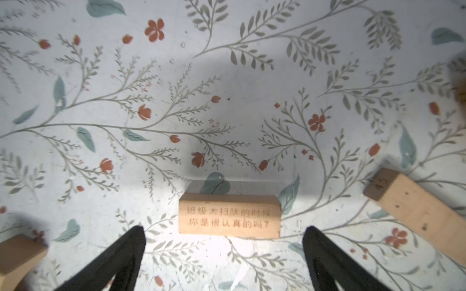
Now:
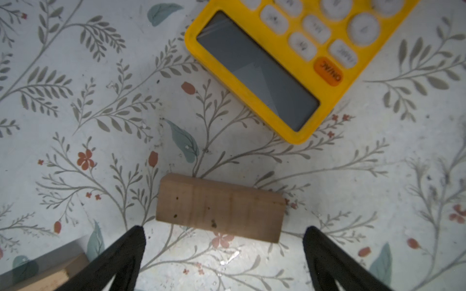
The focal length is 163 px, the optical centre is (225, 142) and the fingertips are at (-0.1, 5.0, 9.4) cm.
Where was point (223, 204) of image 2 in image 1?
[441, 216]
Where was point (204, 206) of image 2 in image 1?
[424, 210]
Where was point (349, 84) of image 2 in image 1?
out of view
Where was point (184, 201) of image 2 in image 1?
[411, 198]
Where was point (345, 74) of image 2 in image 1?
out of view
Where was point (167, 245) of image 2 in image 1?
[348, 223]
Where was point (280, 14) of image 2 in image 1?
out of view
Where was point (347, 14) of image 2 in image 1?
out of view
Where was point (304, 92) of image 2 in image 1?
out of view
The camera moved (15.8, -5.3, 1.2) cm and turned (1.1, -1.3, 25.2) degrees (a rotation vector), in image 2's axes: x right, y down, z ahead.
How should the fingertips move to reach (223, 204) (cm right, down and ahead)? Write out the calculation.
Same point in image 1: (441, 216)
Lens distortion: small
Without the rotation = (441, 216) rotated by (-1.1, 1.3, -25.2) degrees = (464, 118)
Shift in x = 464 - 223 = 241 px
Pixels from centre = 464 - 225 = 239 px
Depth = (focal length * move right - pixels from centre * move ahead) / shift = (163 * 15.8 - 239 * 1.2) / 241 = (2575.4 - 286.8) / 241 = 2288.6 / 241 = 9.5 cm
Right of the camera: about -0.1 cm
Down from the camera: about 3.4 cm
Offset = (right, down, depth) - fingertips = (-0.1, 3.4, 9.5) - (-0.1, 5.0, 9.4) = (0.0, -1.6, 0.1) cm
Would closing now pinch that exact spot? maybe
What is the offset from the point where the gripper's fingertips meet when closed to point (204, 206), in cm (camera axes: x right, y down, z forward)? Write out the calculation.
Same point in image 1: (424, 210)
Lens distortion: small
Without the rotation = (424, 210) rotated by (-1.1, 1.3, -25.2) degrees = (445, 120)
Shift in x = 445 - 204 = 241 px
Pixels from centre = 445 - 225 = 220 px
Depth = (focal length * move right - pixels from centre * move ahead) / shift = (163 * 15.8 - 220 * 1.2) / 241 = (2575.4 - 264) / 241 = 2311.4 / 241 = 9.6 cm
Right of the camera: about -1.2 cm
Down from the camera: about 3.6 cm
Offset = (right, down, depth) - fingertips = (-1.2, 3.6, 9.6) - (-0.1, 5.0, 9.4) = (-1.1, -1.4, 0.2) cm
Would closing now pinch that exact spot? maybe
